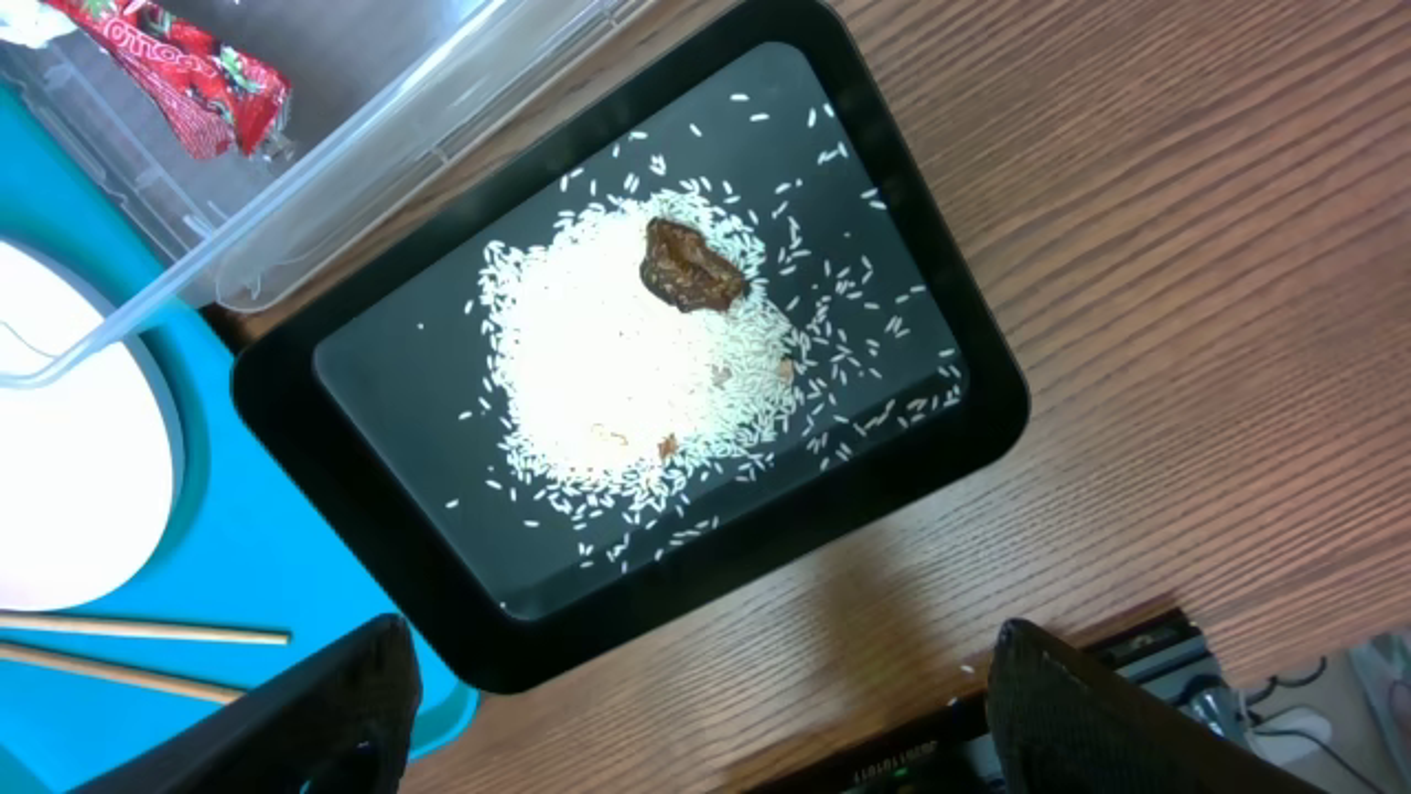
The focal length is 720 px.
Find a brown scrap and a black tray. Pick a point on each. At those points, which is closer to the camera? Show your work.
Brown scrap: at (693, 276), depth ≈ 28.5 cm
Black tray: at (345, 448), depth ≈ 32.1 cm
Depths: 28.5 < 32.1
Answer: brown scrap
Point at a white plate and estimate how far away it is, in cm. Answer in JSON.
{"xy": [91, 470], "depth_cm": 33.7}
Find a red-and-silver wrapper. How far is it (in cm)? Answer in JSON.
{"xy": [217, 91], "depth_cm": 23.5}
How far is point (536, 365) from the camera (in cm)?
31.0
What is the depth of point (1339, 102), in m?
0.26
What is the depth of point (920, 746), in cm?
34.2
